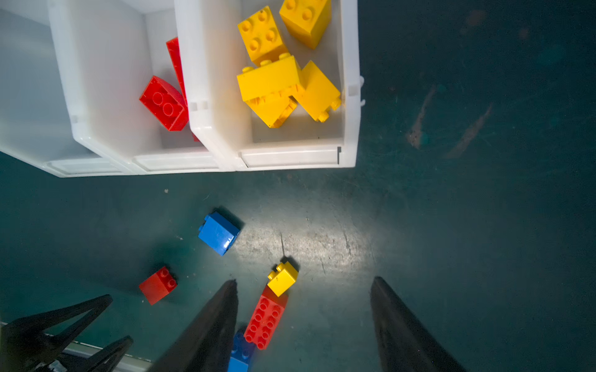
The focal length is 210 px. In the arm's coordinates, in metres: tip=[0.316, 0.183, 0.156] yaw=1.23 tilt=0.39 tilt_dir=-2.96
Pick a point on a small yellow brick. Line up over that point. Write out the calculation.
Small yellow brick: at (274, 81)
Where the gripper would land: (321, 203)
Offset right in the picture ≈ -0.033 m
Offset up in the picture ≈ 0.107 m
Picture right, in the arm's axes = (cos(yaw), sin(yaw)) = (cos(1.23), sin(1.23)) = (0.334, 0.942)
Picture up, in the arm's axes = (-sin(yaw), cos(yaw)) = (-0.942, 0.334)
Move = offset right × picture right + offset up × picture up = -0.033 × (0.334, 0.942) + 0.107 × (-0.942, 0.334) = (-0.112, 0.005) m
Target = tip + move = (0.316, 0.183) + (-0.112, 0.005) = (0.204, 0.188) m
Length of the move = √((-0.112)² + 0.005²) = 0.112 m
Already lined up (within 0.02 m)? 0.112 ≥ 0.02, so no
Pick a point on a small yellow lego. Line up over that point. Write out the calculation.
Small yellow lego: at (282, 279)
Where the gripper would land: (321, 203)
Offset right in the picture ≈ -0.043 m
Offset up in the picture ≈ -0.084 m
Picture right, in the arm's axes = (cos(yaw), sin(yaw)) = (cos(1.23), sin(1.23)) = (0.334, 0.942)
Picture up, in the arm's axes = (-sin(yaw), cos(yaw)) = (-0.942, 0.334)
Move = offset right × picture right + offset up × picture up = -0.043 × (0.334, 0.942) + (-0.084) × (-0.942, 0.334) = (0.065, -0.069) m
Target = tip + move = (0.316, 0.183) + (0.065, -0.069) = (0.381, 0.114) m
Length of the move = √(0.065² + (-0.069)²) = 0.095 m
Already lined up (within 0.02 m)? 0.095 ≥ 0.02, so no
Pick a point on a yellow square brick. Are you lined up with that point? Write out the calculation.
Yellow square brick: at (259, 31)
Where the gripper would land: (321, 203)
Offset right in the picture ≈ -0.051 m
Offset up in the picture ≈ 0.152 m
Picture right, in the arm's axes = (cos(yaw), sin(yaw)) = (cos(1.23), sin(1.23)) = (0.334, 0.942)
Picture up, in the arm's axes = (-sin(yaw), cos(yaw)) = (-0.942, 0.334)
Move = offset right × picture right + offset up × picture up = -0.051 × (0.334, 0.942) + 0.152 × (-0.942, 0.334) = (-0.160, 0.003) m
Target = tip + move = (0.316, 0.183) + (-0.160, 0.003) = (0.156, 0.186) m
Length of the move = √((-0.160)² + 0.003²) = 0.160 m
Lined up (within 0.02 m)? 0.160 ≥ 0.02, so no
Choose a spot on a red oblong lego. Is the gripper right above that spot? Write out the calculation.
Red oblong lego: at (164, 101)
Where the gripper would land: (321, 203)
Offset right in the picture ≈ -0.167 m
Offset up in the picture ≈ 0.105 m
Picture right, in the arm's axes = (cos(yaw), sin(yaw)) = (cos(1.23), sin(1.23)) = (0.334, 0.942)
Picture up, in the arm's axes = (-sin(yaw), cos(yaw)) = (-0.942, 0.334)
Move = offset right × picture right + offset up × picture up = -0.167 × (0.334, 0.942) + 0.105 × (-0.942, 0.334) = (-0.155, -0.122) m
Target = tip + move = (0.316, 0.183) + (-0.155, -0.122) = (0.161, 0.061) m
Length of the move = √((-0.155)² + (-0.122)²) = 0.197 m
Lined up (within 0.02 m)? 0.197 ≥ 0.02, so no
